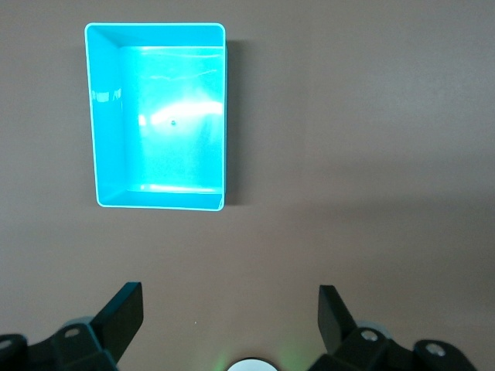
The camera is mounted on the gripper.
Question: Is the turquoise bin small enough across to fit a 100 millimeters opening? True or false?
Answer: false

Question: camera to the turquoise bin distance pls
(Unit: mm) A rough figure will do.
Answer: 609 millimeters

